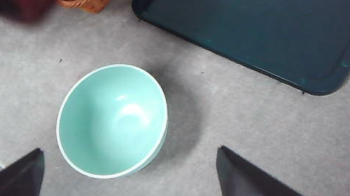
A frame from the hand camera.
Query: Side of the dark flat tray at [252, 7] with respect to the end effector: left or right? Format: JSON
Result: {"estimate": "right"}
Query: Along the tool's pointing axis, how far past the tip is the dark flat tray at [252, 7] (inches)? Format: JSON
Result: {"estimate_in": 11.3}
